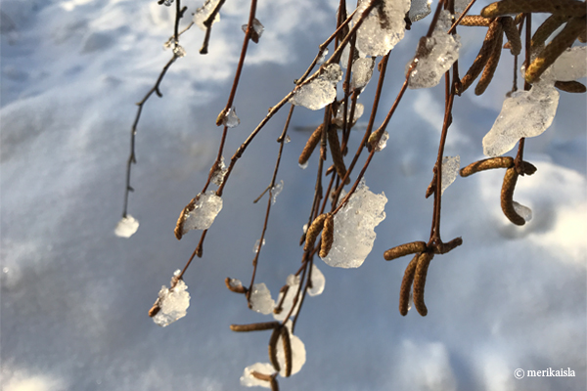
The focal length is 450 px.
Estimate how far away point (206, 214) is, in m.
0.19
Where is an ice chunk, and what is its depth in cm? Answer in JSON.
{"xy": [356, 228], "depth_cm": 17.4}
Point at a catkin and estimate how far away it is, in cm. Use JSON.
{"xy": [555, 49], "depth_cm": 12.3}
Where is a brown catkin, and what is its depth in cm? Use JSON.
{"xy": [481, 56], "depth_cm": 15.2}
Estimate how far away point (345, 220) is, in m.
0.17
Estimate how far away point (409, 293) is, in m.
0.17
